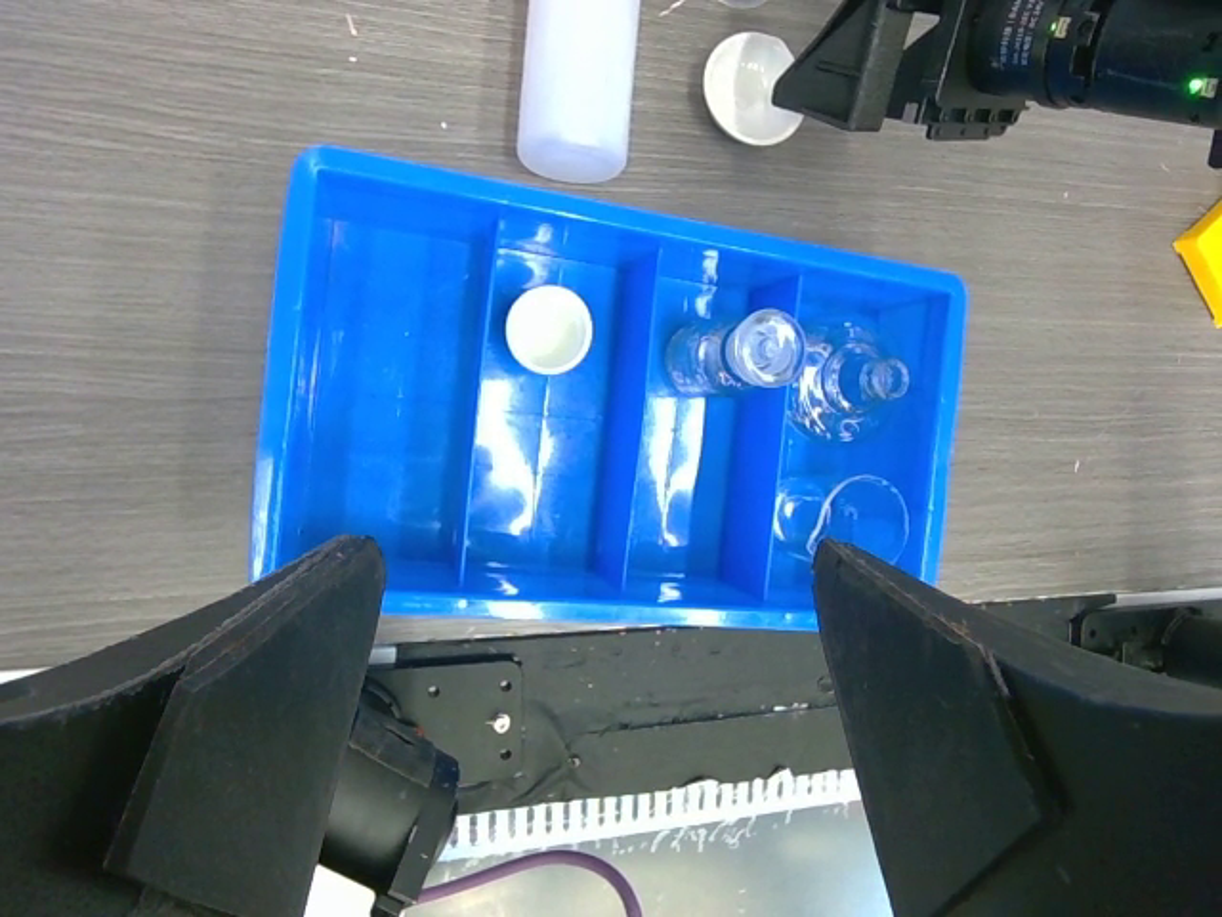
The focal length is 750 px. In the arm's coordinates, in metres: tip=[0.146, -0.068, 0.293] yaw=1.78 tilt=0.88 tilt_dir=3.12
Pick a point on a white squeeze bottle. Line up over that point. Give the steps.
White squeeze bottle: pixel (575, 115)
Going straight down, the gripper lands at: (475, 484)
Error right in the picture ≈ 0.050 m
Error up in the picture ≈ 0.187 m
Picture right, in the arm's axes = (cos(yaw), sin(yaw)) = (cos(1.78), sin(1.78)) = (-0.208, 0.978)
Picture up, in the arm's axes = (-sin(yaw), cos(yaw)) = (-0.978, -0.208)
Move = error right · picture right + error up · picture up = 0.050 · (-0.208, 0.978) + 0.187 · (-0.978, -0.208) = (-0.193, 0.010) m
Goal = tip + move = (0.146, -0.068) + (-0.193, 0.010) = (-0.047, -0.058) m
Length of the move = √((-0.193)² + 0.010²) = 0.193 m
Already lined up (within 0.02 m)? 0.193 ≥ 0.02, so no
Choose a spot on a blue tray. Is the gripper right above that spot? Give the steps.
Blue tray: pixel (587, 495)
Going straight down, the gripper lands at: (475, 484)
Error right in the picture ≈ 0.070 m
Error up in the picture ≈ -0.010 m
Picture right, in the arm's axes = (cos(yaw), sin(yaw)) = (cos(1.78), sin(1.78)) = (-0.208, 0.978)
Picture up, in the arm's axes = (-sin(yaw), cos(yaw)) = (-0.978, -0.208)
Move = error right · picture right + error up · picture up = 0.070 · (-0.208, 0.978) + (-0.010) · (-0.978, -0.208) = (-0.005, 0.071) m
Goal = tip + move = (0.146, -0.068) + (-0.005, 0.071) = (0.141, 0.003) m
Length of the move = √((-0.005)² + 0.071²) = 0.071 m
Lined up (within 0.02 m)? 0.071 ≥ 0.02, so no
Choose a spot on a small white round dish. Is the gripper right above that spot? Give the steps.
Small white round dish: pixel (548, 325)
Going straight down, the gripper lands at: (475, 484)
Error right in the picture ≈ 0.039 m
Error up in the picture ≈ 0.082 m
Picture right, in the arm's axes = (cos(yaw), sin(yaw)) = (cos(1.78), sin(1.78)) = (-0.208, 0.978)
Picture up, in the arm's axes = (-sin(yaw), cos(yaw)) = (-0.978, -0.208)
Move = error right · picture right + error up · picture up = 0.039 · (-0.208, 0.978) + 0.082 · (-0.978, -0.208) = (-0.088, 0.021) m
Goal = tip + move = (0.146, -0.068) + (-0.088, 0.021) = (0.058, -0.047) m
Length of the move = √((-0.088)² + 0.021²) = 0.090 m
Lined up (within 0.02 m)? 0.090 ≥ 0.02, so no
